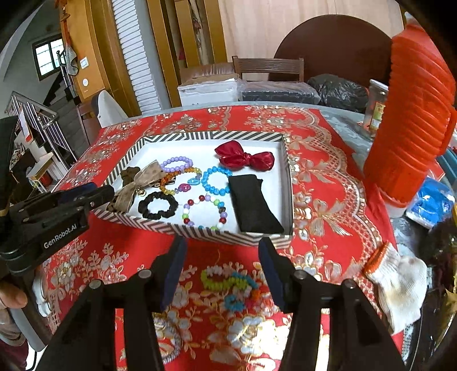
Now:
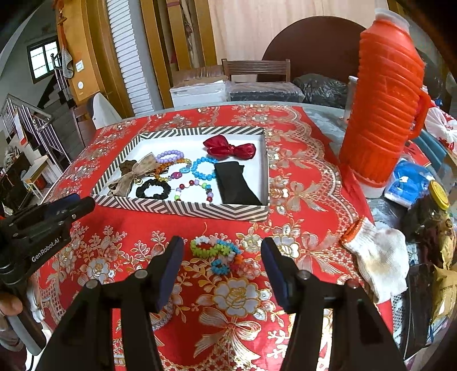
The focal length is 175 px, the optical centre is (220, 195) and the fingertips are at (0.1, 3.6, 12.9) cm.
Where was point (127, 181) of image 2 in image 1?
[129, 192]
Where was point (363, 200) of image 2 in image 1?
[387, 222]
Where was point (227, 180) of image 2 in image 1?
[244, 198]
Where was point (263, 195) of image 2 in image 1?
[285, 219]
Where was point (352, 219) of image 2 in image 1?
[376, 244]
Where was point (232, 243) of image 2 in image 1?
[249, 276]
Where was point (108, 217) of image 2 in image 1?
[108, 234]
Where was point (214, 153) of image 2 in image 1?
[228, 163]
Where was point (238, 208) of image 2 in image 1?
[258, 237]
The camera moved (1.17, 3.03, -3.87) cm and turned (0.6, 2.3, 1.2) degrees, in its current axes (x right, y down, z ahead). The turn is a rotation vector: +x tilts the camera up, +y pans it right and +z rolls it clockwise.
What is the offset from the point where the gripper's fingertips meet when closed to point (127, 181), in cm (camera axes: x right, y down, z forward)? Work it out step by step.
Match in image 1: (129, 192)
Lens distortion: too large to triangulate
Estimated depth ~ 30.8 cm
Right of the camera ~ -18.2 cm
Down from the camera ~ -2.8 cm
From the fingertips = (right, down, depth) - fingertips = (-18.2, -2.8, 30.8) - (0.1, 3.6, 12.9) = (-18.3, -6.4, 17.9) cm
If I closed now, would that point be between the fingertips? no
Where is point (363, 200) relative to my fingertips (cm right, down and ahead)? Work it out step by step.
Match in image 1: (387, 222)
Lens distortion: too large to triangulate
Estimated depth ~ 22.3 cm
Right of the camera ~ 24.1 cm
Down from the camera ~ 0.9 cm
From the fingertips = (right, down, depth) - fingertips = (24.1, 0.9, 22.3) - (0.1, 3.6, 12.9) = (24.0, -2.7, 9.4) cm
If I closed now, would that point be between the fingertips? no
